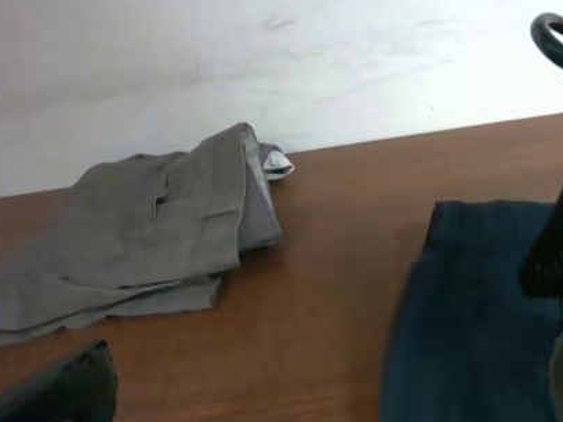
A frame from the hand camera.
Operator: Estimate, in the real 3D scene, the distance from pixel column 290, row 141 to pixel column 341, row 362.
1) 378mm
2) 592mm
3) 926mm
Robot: 1
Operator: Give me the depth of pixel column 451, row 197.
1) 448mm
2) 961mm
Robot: 1
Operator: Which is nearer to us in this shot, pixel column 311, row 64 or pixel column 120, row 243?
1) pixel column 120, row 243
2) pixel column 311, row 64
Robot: 1
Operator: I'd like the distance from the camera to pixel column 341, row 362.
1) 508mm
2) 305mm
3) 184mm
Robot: 2
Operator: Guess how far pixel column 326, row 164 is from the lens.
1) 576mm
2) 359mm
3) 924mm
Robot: 1
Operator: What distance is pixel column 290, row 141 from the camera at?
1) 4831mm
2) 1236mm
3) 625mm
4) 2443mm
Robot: 3
